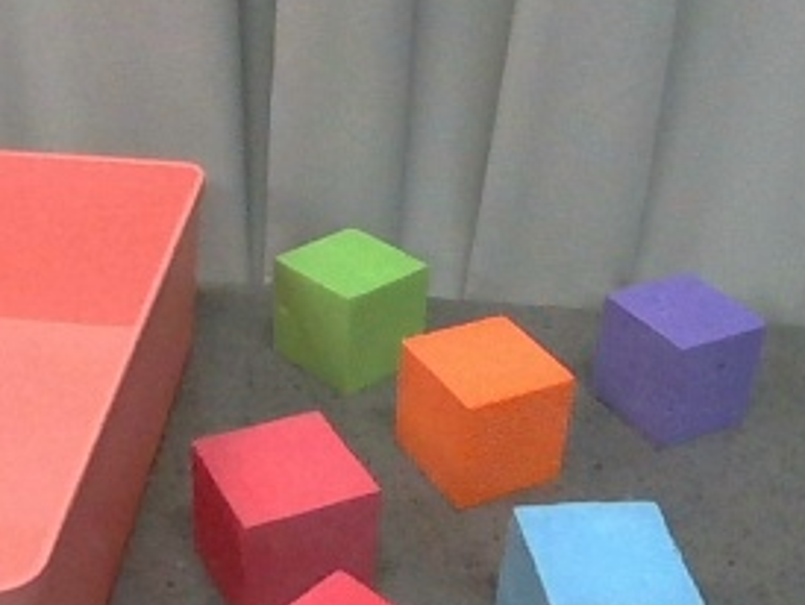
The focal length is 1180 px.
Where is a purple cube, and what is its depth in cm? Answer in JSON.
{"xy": [680, 345], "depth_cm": 58.0}
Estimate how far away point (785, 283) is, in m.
0.712
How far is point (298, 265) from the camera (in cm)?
62.8
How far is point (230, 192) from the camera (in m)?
0.701
